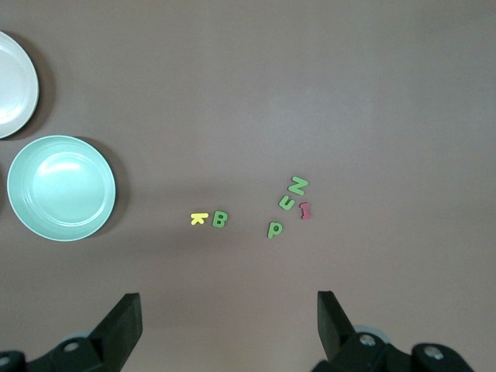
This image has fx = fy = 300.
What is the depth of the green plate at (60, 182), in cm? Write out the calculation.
Physical span: about 19.6 cm
Edges: (7, 188), (115, 188)
Span in the image = 115 - 7 = 108 px
Depth = focal length * physical span / span in the image = 300 * 19.6 / 108 = 54.4 cm
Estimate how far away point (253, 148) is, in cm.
57.4
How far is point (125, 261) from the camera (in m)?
0.597
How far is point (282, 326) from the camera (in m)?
0.621
